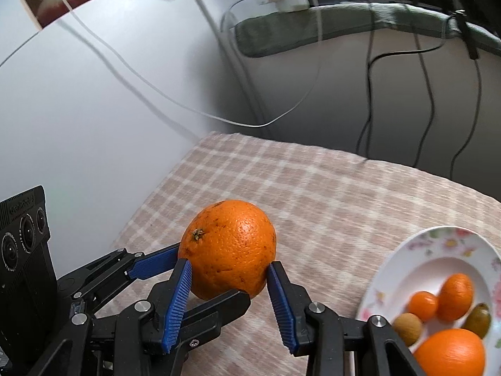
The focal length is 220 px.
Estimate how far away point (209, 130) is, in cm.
46.5
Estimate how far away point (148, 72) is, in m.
0.322
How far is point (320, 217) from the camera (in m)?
0.227
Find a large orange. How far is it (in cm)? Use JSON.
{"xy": [228, 243], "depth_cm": 12.0}
